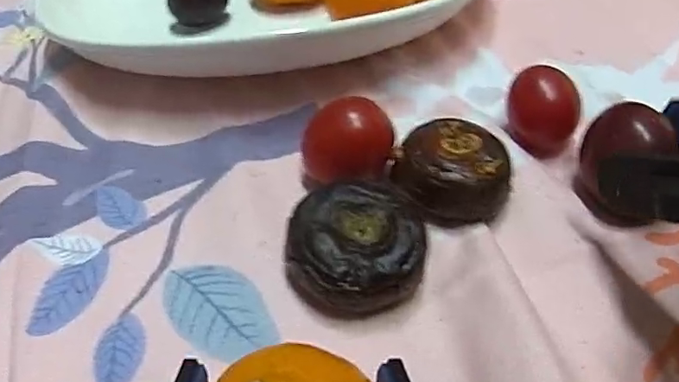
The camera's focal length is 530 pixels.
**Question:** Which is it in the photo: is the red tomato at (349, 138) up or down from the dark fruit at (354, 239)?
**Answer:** up

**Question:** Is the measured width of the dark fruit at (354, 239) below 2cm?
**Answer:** no

